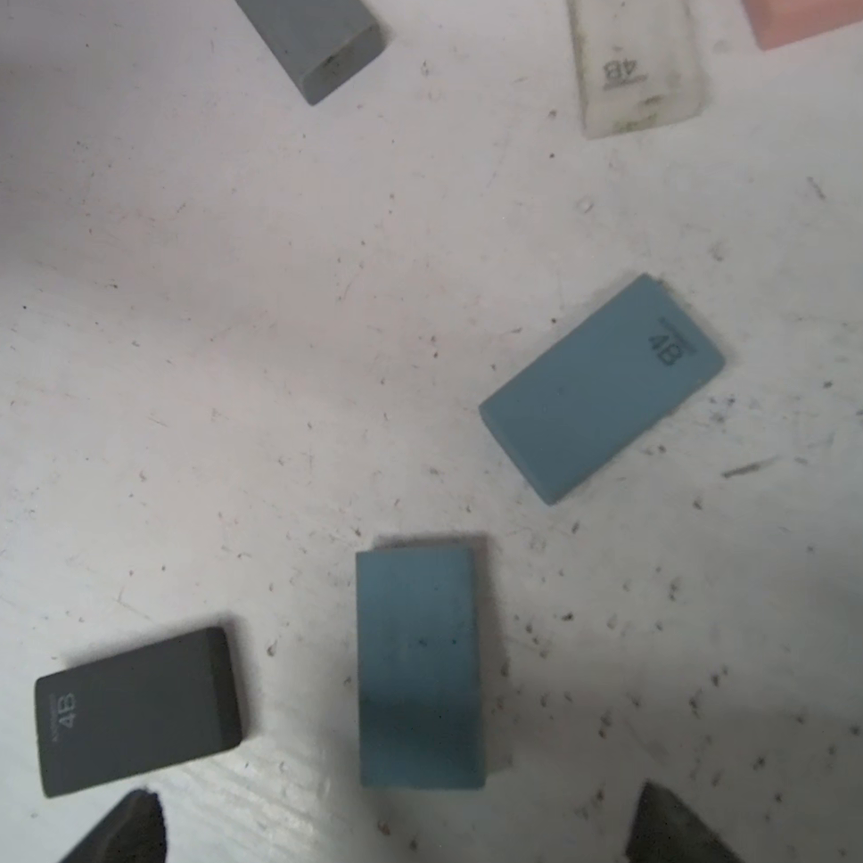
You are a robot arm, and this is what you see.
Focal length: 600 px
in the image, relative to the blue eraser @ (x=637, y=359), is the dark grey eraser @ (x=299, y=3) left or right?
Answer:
Left.
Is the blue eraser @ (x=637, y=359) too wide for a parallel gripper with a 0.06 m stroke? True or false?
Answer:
False.
